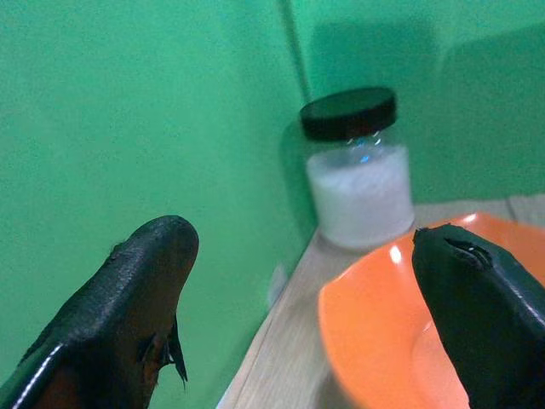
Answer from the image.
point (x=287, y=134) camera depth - 38.1 centimetres
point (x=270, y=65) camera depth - 35.1 centimetres
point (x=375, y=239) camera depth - 36.8 centimetres
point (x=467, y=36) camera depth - 33.2 centimetres
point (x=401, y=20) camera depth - 34.3 centimetres
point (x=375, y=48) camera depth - 36.4 centimetres
